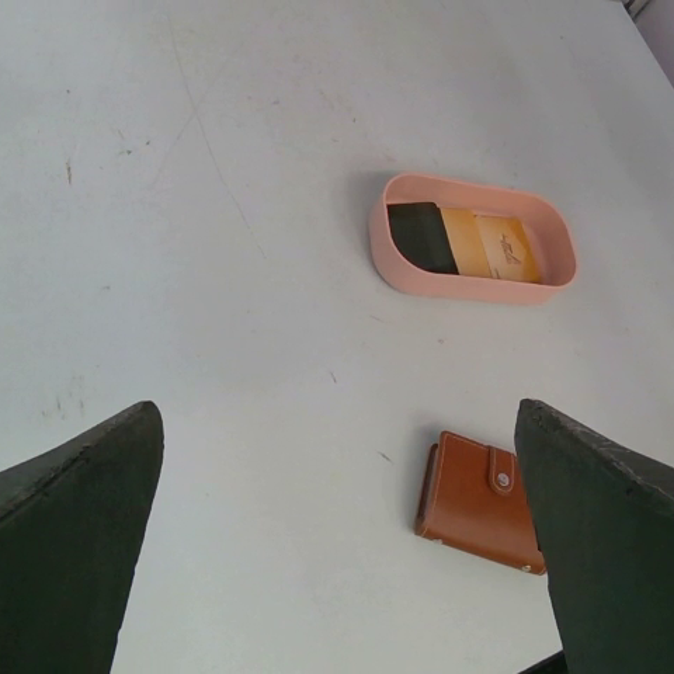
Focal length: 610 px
* **L/R of the wallet at (475, 516) w.r.t. gripper:** Right
* **the pink tray at (409, 188) left or right of hand:** Right
